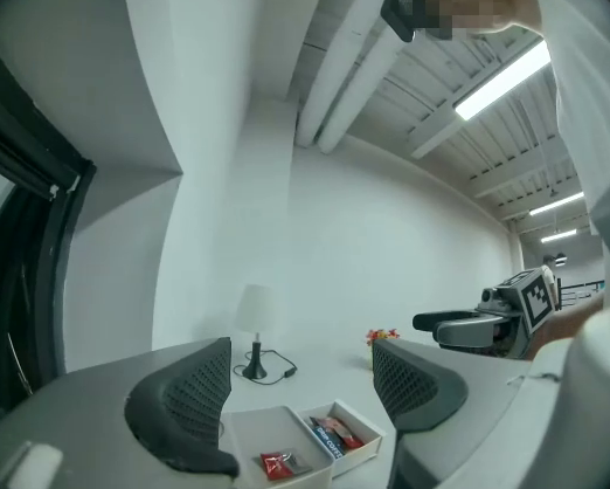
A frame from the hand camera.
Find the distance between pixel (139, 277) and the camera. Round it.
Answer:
28 cm
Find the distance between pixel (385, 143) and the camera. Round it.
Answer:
169 cm
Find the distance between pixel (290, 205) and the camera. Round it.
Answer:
131 cm
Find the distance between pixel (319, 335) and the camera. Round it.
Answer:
113 cm
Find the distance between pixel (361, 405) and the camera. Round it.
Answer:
44 cm
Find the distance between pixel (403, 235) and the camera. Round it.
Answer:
158 cm
